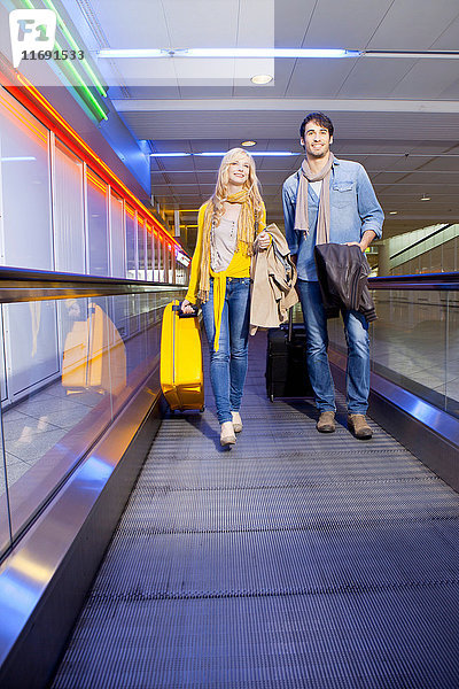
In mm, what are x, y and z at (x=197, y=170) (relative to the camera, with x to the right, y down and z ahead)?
(-741, -4084, 11781)

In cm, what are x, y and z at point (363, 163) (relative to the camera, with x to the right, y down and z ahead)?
(303, -409, 1136)

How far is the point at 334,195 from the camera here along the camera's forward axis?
9.58 feet

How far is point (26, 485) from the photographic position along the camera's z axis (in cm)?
142

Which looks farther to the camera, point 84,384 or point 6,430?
point 84,384

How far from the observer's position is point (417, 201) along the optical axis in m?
16.5

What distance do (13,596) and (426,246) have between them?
27.2 metres

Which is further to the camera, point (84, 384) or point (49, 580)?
point (84, 384)

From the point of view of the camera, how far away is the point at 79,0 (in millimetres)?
4980

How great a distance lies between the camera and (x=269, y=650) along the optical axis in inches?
50.3

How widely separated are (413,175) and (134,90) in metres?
8.02

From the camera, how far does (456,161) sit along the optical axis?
36.3 feet

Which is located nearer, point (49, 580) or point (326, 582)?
point (49, 580)

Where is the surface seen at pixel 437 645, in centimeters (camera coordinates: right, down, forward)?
(53, 77, 128)

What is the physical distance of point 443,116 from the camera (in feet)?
26.1

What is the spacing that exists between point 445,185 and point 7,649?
49.8 ft

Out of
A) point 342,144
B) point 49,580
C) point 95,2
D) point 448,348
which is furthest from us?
point 342,144

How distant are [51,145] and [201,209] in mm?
3995

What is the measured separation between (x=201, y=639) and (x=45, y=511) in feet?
1.86

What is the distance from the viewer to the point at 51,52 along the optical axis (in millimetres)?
4898

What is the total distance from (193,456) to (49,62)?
14.0 ft

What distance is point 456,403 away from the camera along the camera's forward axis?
2.51 meters

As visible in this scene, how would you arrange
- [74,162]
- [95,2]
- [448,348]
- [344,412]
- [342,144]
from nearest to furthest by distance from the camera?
[448,348] < [344,412] < [95,2] < [74,162] < [342,144]
